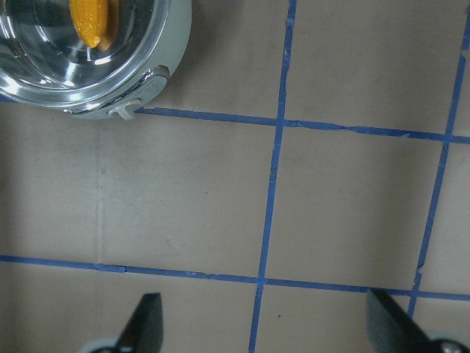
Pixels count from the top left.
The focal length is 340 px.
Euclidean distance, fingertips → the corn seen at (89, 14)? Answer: 0.37 m
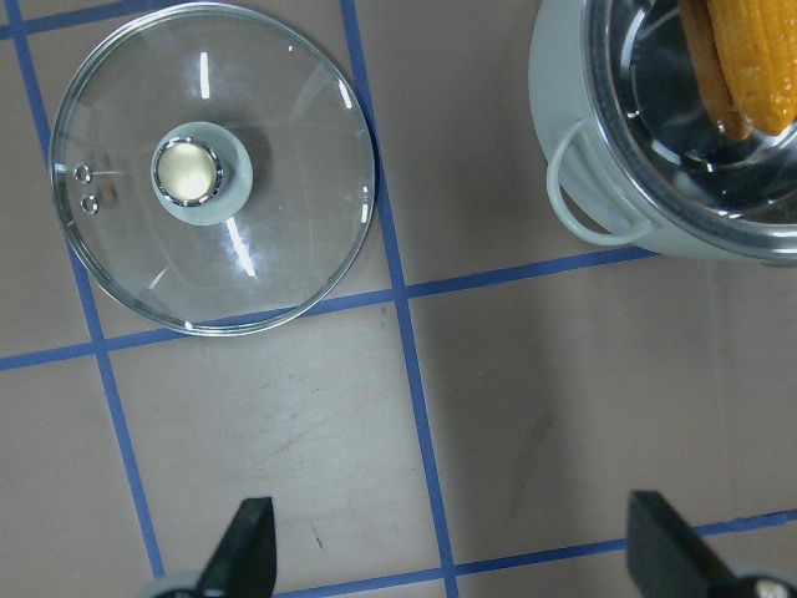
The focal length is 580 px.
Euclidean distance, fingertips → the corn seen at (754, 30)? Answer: 0.34 m
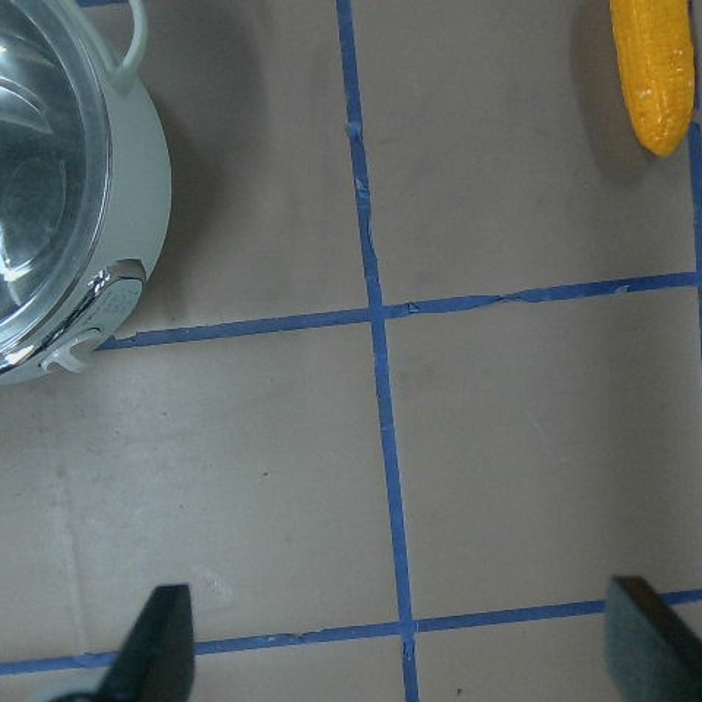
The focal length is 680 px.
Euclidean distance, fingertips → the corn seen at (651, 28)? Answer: 0.42 m
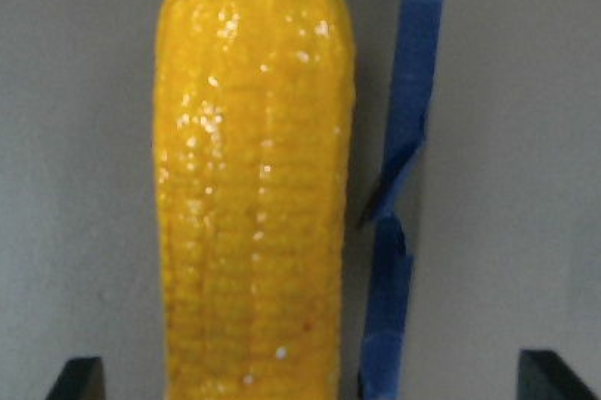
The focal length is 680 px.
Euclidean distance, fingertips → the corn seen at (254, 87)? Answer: 0.08 m
